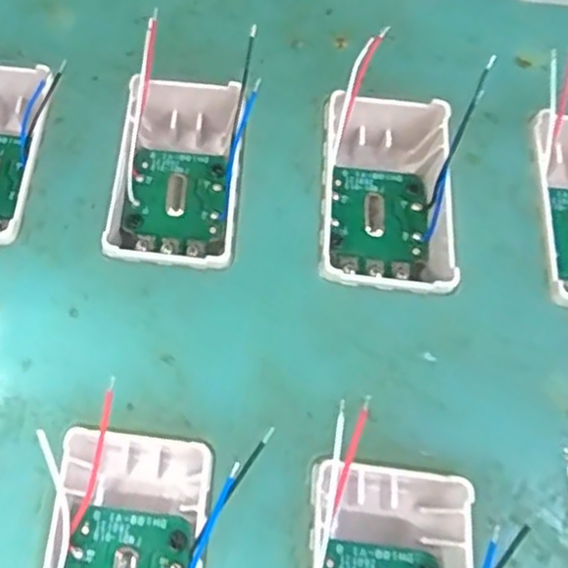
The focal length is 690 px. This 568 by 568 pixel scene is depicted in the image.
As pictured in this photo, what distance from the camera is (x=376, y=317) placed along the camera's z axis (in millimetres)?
102

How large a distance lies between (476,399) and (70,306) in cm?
5.6

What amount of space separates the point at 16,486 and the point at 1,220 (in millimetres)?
42

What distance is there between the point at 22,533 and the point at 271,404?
35 millimetres

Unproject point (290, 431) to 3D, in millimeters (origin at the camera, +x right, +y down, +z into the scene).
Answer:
(0, 19, 95)

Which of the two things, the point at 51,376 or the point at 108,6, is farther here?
the point at 108,6

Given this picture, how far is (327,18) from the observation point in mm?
118

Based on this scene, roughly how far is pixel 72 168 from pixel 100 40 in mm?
25

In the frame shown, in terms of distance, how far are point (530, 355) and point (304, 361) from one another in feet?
0.099

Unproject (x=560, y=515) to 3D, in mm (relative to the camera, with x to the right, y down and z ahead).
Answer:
(33, 27, 96)

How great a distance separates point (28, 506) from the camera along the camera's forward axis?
3.49 inches

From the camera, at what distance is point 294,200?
107 millimetres

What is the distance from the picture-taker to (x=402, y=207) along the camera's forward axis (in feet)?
0.382

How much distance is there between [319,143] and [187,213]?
0.079 ft

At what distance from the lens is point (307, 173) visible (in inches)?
4.27

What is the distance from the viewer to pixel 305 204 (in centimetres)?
10.7

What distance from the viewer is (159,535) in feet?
0.318

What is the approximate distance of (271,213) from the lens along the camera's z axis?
10.6 centimetres

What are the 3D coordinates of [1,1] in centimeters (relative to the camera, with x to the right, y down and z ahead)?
(-5.0, -5.0, 11.3)
